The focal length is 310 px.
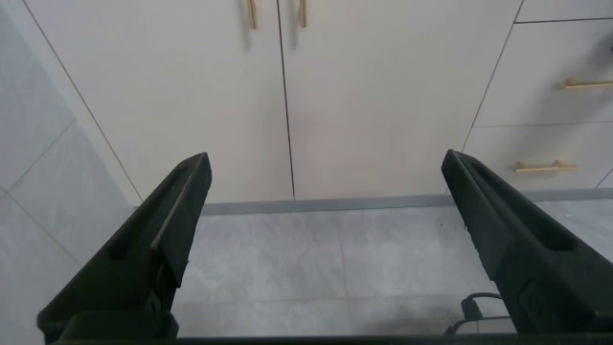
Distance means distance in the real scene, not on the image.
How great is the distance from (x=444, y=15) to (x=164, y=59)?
0.51 meters

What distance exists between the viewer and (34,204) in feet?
1.79

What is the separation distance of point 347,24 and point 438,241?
2.097 feet

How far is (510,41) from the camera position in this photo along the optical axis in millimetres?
571

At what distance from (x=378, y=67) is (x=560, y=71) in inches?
14.83

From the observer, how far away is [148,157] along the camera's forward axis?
2.408 feet

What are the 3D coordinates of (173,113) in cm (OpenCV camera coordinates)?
(-28.5, -13.4, 65.2)

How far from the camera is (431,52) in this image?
579mm

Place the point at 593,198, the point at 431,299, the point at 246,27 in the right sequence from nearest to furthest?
the point at 246,27 → the point at 431,299 → the point at 593,198

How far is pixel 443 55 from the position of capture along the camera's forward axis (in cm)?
58.5

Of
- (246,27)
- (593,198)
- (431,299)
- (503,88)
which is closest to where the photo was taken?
(246,27)

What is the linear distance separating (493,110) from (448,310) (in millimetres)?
476

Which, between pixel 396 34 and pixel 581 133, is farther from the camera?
pixel 581 133

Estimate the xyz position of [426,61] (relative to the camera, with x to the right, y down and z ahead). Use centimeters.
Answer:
(22.7, -22.1, 59.2)

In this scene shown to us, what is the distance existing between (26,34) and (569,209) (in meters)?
1.40

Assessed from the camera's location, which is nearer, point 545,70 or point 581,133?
point 545,70

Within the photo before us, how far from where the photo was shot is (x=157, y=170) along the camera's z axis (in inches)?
29.99

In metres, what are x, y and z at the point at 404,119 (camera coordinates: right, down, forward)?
(0.213, -0.127, 0.685)

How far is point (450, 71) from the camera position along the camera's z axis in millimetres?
609

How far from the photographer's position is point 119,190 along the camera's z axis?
79.9 centimetres

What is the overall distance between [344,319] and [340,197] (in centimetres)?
31.1

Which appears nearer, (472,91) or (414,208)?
(472,91)

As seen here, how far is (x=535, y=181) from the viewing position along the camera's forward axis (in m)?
0.86
